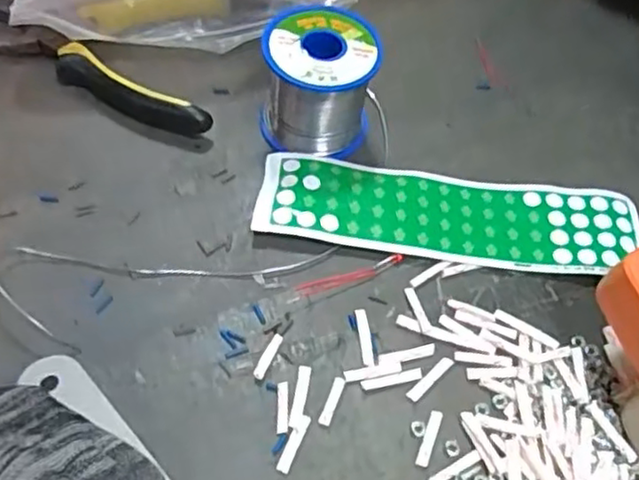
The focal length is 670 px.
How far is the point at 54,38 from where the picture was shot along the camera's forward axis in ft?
1.377

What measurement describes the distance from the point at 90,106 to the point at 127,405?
0.191 meters

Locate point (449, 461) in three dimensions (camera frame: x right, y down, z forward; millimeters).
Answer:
(59, 101, 307)

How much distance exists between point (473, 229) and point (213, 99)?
0.595ft

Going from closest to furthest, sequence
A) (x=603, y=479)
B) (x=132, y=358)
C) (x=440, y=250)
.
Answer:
(x=603, y=479), (x=132, y=358), (x=440, y=250)

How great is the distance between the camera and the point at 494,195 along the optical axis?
0.396 metres

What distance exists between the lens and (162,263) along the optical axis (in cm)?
35.2

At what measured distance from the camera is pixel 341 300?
1.150 ft

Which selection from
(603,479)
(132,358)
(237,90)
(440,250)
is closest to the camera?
(603,479)

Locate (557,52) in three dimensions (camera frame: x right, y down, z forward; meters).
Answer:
(0.171, -0.134, 0.475)

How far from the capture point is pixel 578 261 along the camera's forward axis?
368 mm

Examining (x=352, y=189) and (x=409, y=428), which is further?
(x=352, y=189)

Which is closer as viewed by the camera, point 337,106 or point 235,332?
point 235,332

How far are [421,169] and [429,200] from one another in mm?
27

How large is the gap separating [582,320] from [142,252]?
0.235 meters

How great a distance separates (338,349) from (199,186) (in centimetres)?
12.5

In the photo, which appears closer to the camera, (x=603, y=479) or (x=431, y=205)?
(x=603, y=479)

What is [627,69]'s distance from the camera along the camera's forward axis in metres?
0.459

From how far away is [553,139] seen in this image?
423 millimetres

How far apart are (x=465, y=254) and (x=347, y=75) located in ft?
0.385

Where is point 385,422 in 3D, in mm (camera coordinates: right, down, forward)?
(31, 86, 316)

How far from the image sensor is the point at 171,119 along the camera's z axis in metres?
0.397

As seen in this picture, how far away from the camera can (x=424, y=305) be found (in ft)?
1.147
